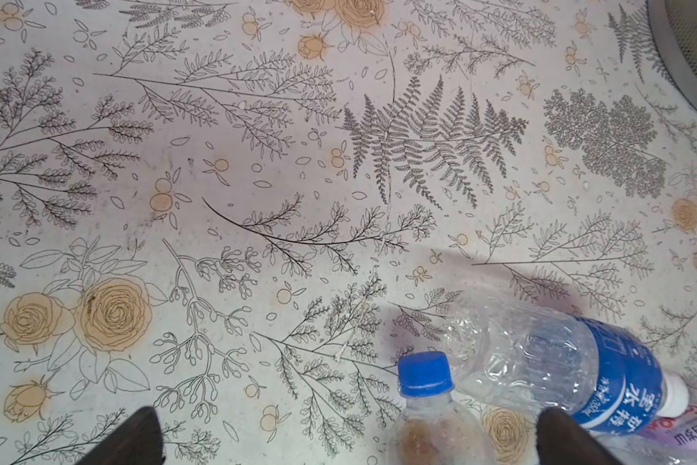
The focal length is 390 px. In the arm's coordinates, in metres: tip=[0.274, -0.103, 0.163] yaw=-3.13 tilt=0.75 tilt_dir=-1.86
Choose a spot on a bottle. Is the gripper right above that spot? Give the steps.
Bottle: at (531, 357)
Where the gripper would land: (291, 352)
Gap right in the image ≈ 0.126 m
Gap up in the image ≈ 0.000 m
Image right, in the arm's axes = (cos(yaw), sin(yaw)) = (cos(-3.13), sin(-3.13)) = (-1.000, -0.012)
Image up, in the arm's axes = (-sin(yaw), cos(yaw)) = (0.012, -1.000)
Move = gap right · image right + gap up · image up = 0.126 · (-1.000, -0.012) + 0.000 · (0.012, -1.000) = (-0.126, -0.002) m
Goal = tip + move = (0.274, -0.103) + (-0.126, -0.002) = (0.148, -0.105) m
Length of the move = √((-0.126)² + (-0.002)²) = 0.126 m
Lined up (within 0.02 m)? 0.126 ≥ 0.02, so no
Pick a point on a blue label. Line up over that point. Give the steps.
Blue label: at (623, 405)
Where the gripper would land: (291, 352)
Gap right in the image ≈ 0.184 m
Gap up in the image ≈ -0.027 m
Image right, in the arm's axes = (cos(yaw), sin(yaw)) = (cos(-3.13), sin(-3.13)) = (-1.000, -0.012)
Image up, in the arm's axes = (-sin(yaw), cos(yaw)) = (0.012, -1.000)
Move = gap right · image right + gap up · image up = 0.184 · (-1.000, -0.012) + (-0.027) · (0.012, -1.000) = (-0.184, 0.025) m
Goal = tip + move = (0.274, -0.103) + (-0.184, 0.025) = (0.090, -0.078) m
Length of the move = √((-0.184)² + 0.025²) = 0.186 m
Lined up already (within 0.02 m)? 0.186 ≥ 0.02, so no
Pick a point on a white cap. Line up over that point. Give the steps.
White cap: at (676, 393)
Where the gripper would land: (291, 352)
Gap right in the image ≈ 0.242 m
Gap up in the image ≈ -0.027 m
Image right, in the arm's axes = (cos(yaw), sin(yaw)) = (cos(-3.13), sin(-3.13)) = (-1.000, -0.012)
Image up, in the arm's axes = (-sin(yaw), cos(yaw)) = (0.012, -1.000)
Move = gap right · image right + gap up · image up = 0.242 · (-1.000, -0.012) + (-0.027) · (0.012, -1.000) = (-0.242, 0.024) m
Goal = tip + move = (0.274, -0.103) + (-0.242, 0.024) = (0.032, -0.079) m
Length of the move = √((-0.242)² + 0.024²) = 0.243 m
Lined up already (within 0.02 m)? 0.243 ≥ 0.02, so no
